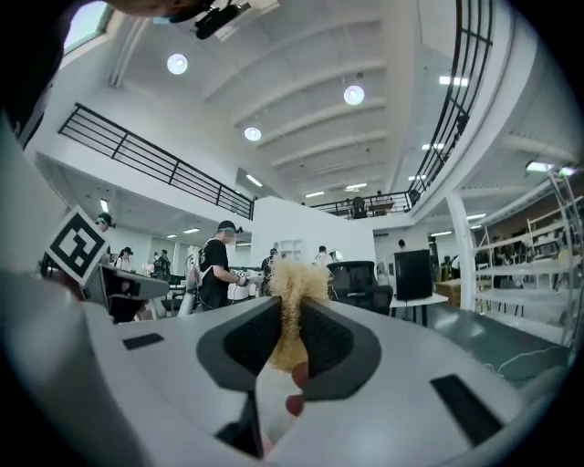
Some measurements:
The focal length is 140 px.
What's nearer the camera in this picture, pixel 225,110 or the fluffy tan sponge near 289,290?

The fluffy tan sponge near 289,290.

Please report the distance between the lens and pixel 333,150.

17.0 feet.

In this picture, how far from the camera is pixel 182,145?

9.5 feet.

